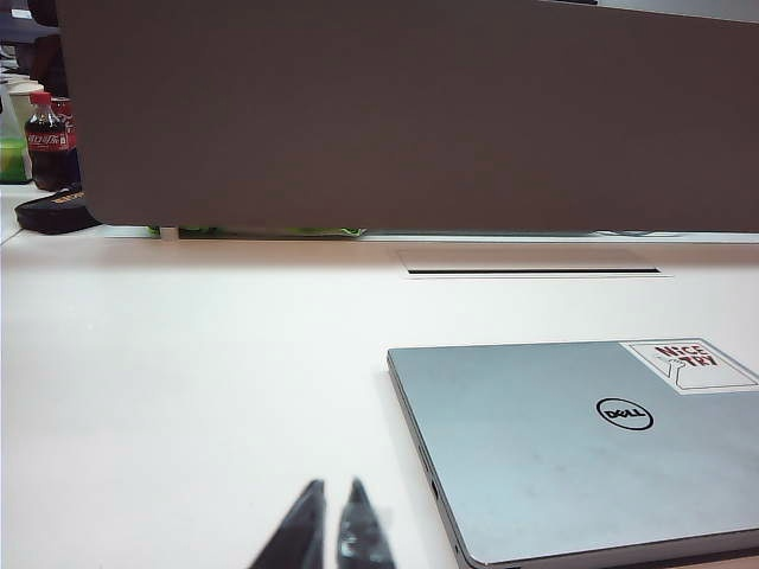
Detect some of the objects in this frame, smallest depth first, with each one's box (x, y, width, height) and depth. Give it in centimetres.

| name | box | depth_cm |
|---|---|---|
| silver dell laptop | [388, 338, 371, 231] | 36.6 |
| black pouch | [14, 188, 87, 47] | 75.3 |
| brown desk divider panel | [59, 0, 700, 231] | 77.0 |
| coca-cola bottle | [25, 91, 46, 100] | 90.7 |
| red soda can | [51, 97, 25, 51] | 93.0 |
| paper cup | [7, 81, 37, 48] | 94.7 |
| green plastic bottle | [0, 84, 31, 100] | 97.0 |

